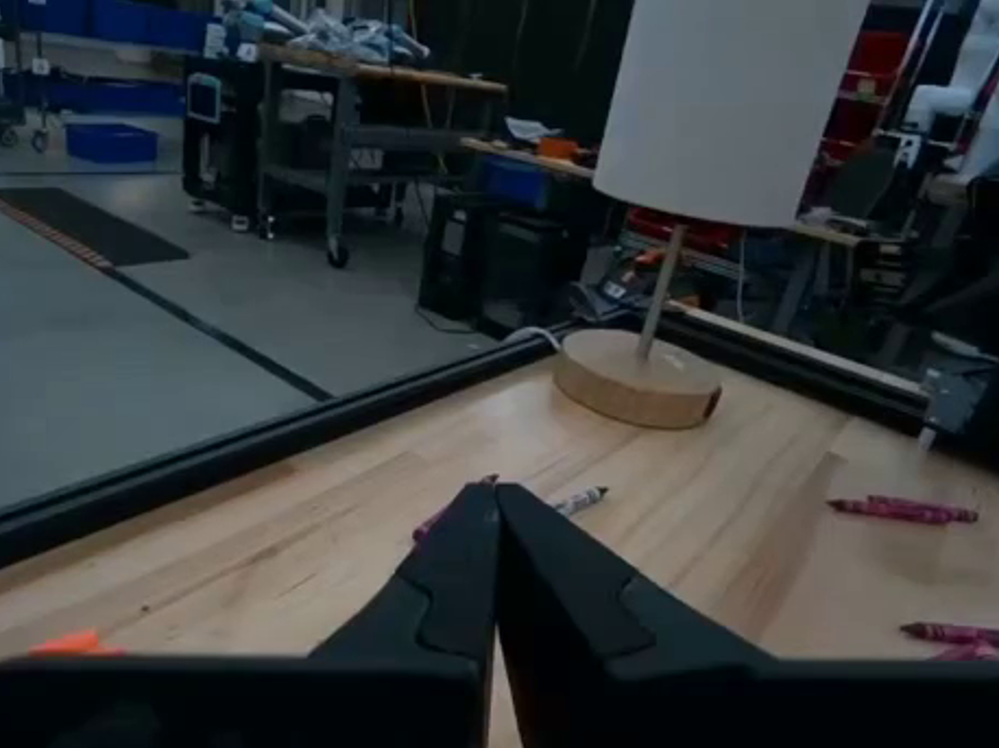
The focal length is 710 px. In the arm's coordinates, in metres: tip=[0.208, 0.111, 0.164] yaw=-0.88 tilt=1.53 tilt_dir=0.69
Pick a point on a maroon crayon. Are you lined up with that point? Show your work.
Maroon crayon: pixel (932, 631)
Spot straight below the gripper: below the picture
Gap right in the picture ~ 0.293 m
Gap up in the picture ~ 0.213 m
Picture right, in the arm's axes = (cos(yaw), sin(yaw)) = (cos(-0.88), sin(-0.88)) = (0.637, -0.771)
Picture up, in the arm's axes = (-sin(yaw), cos(yaw)) = (0.771, 0.637)
Move = gap right * picture right + gap up * picture up = 0.293 * (0.637, -0.771) + 0.213 * (0.771, 0.637) = (0.351, -0.090) m
Target = tip + move = (0.208, 0.111) + (0.351, -0.090) = (0.559, 0.021) m
Length of the move = sqrt(0.351**2 + (-0.090)**2) = 0.362 m
Lined up (within 0.02 m)? 0.362 >= 0.02, so no
